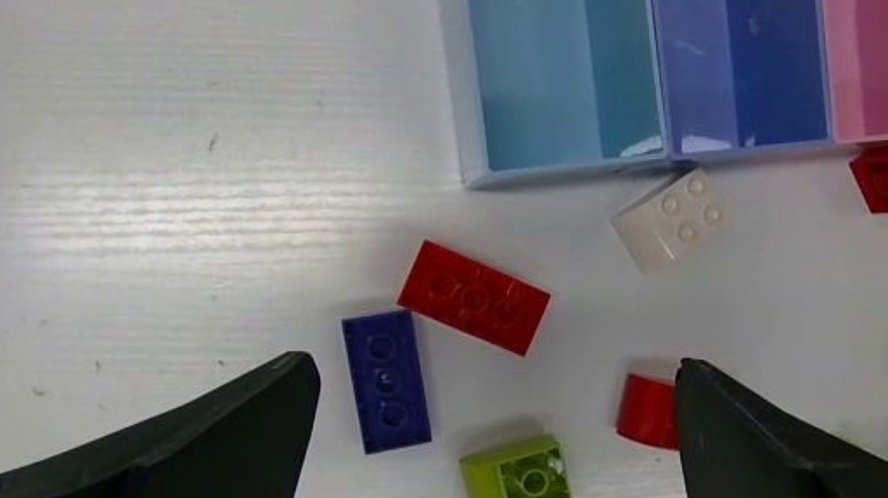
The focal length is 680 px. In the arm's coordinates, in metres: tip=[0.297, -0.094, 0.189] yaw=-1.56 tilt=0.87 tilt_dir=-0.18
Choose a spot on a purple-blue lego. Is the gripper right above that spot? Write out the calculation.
Purple-blue lego: at (381, 344)
Spot straight below the gripper: (424, 320)
Gap right in the image ~ -0.018 m
Gap up in the image ~ -0.012 m
Image right, in the arm's axes = (cos(yaw), sin(yaw)) = (cos(-1.56), sin(-1.56)) = (0.011, -1.000)
Image up, in the arm's axes = (-sin(yaw), cos(yaw)) = (1.000, 0.011)
Move = gap right * image right + gap up * image up = -0.018 * (0.011, -1.000) + (-0.012) * (1.000, 0.011) = (-0.012, 0.018) m
Target = tip + move = (0.297, -0.094) + (-0.012, 0.018) = (0.285, -0.076) m
Length of the move = sqrt((-0.012)**2 + 0.018**2) = 0.022 m
Lined up (within 0.02 m)? 0.022 >= 0.02, so no
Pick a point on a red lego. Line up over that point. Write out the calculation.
Red lego: at (454, 289)
Spot straight below the gripper: (424, 320)
Gap right in the image ~ 0.013 m
Gap up in the image ~ 0.014 m
Image right, in the arm's axes = (cos(yaw), sin(yaw)) = (cos(-1.56), sin(-1.56)) = (0.011, -1.000)
Image up, in the arm's axes = (-sin(yaw), cos(yaw)) = (1.000, 0.011)
Move = gap right * image right + gap up * image up = 0.013 * (0.011, -1.000) + 0.014 * (1.000, 0.011) = (0.014, -0.013) m
Target = tip + move = (0.297, -0.094) + (0.014, -0.013) = (0.311, -0.107) m
Length of the move = sqrt(0.014**2 + (-0.013)**2) = 0.019 m
Lined up to begin with (within 0.02 m)? 0.019 < 0.02, so yes
